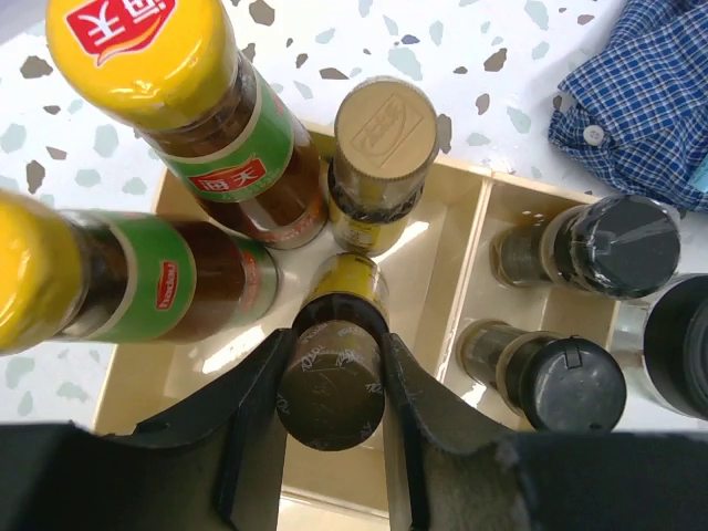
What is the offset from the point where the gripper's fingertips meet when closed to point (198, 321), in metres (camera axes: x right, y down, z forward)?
(-0.051, -0.005, 0.007)

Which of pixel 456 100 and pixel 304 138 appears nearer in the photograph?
pixel 304 138

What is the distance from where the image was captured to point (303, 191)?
17.0cm

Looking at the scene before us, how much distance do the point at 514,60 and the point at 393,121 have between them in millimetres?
205

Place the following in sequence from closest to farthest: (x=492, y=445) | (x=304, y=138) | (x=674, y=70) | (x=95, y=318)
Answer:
1. (x=492, y=445)
2. (x=95, y=318)
3. (x=304, y=138)
4. (x=674, y=70)

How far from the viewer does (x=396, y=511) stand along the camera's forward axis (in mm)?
95

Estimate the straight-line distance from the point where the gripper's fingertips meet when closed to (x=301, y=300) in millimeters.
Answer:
122

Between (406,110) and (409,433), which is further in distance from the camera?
(406,110)

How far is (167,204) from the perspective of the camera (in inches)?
8.00

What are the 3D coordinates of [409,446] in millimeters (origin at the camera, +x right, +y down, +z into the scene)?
(8, 30, 73)

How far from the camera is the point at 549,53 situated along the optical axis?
0.906 feet

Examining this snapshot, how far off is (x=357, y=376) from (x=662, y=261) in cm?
13.1

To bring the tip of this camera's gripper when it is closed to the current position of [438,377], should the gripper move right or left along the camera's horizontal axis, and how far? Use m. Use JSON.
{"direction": "right", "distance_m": 0.044}

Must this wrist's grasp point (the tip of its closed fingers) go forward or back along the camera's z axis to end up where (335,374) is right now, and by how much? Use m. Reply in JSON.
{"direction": "back", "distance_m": 0.037}

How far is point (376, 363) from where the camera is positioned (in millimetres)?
120

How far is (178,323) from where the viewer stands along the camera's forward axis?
0.468 feet

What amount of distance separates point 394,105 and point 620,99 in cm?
17.9

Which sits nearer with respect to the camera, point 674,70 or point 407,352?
point 407,352

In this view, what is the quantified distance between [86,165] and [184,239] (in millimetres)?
179

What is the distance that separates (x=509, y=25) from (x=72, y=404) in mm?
366

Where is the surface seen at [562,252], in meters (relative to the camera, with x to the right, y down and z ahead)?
(0.084, -0.007, 0.180)

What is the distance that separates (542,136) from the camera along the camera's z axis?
0.28 metres

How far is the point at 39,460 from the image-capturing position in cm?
3.3

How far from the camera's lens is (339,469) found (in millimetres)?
223

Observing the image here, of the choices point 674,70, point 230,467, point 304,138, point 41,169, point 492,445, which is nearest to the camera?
point 492,445

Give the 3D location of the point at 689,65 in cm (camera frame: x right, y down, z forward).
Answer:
(17.2, -10.6, 22.3)
